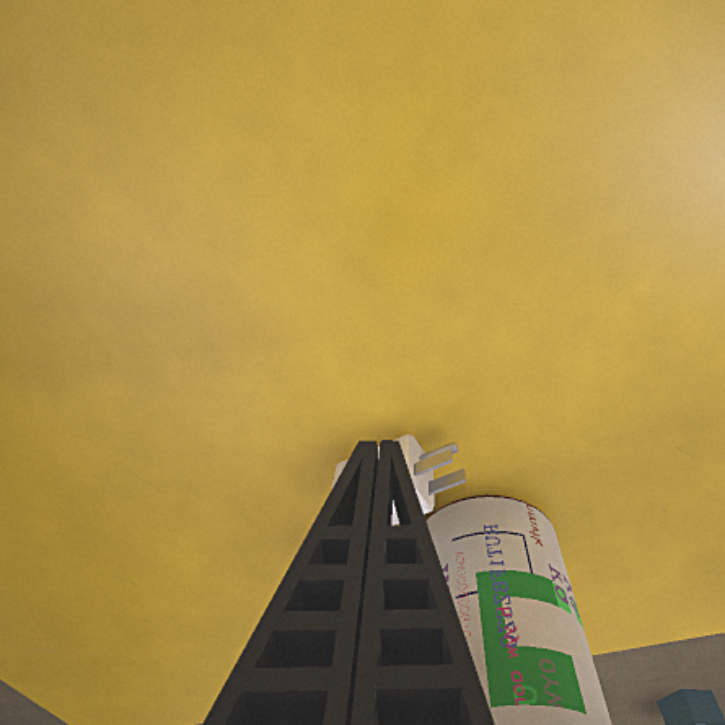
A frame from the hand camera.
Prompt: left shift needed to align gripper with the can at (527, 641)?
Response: Nope.

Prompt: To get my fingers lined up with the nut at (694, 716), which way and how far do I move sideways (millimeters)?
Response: Right 196 mm.

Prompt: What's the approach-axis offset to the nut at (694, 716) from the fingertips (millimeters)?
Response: Roughly 59 mm.

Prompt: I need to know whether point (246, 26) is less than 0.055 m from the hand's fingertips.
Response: Nope.

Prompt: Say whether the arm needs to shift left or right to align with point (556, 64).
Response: Right.

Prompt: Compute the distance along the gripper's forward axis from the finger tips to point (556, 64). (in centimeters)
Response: Roughly 6.7 cm.

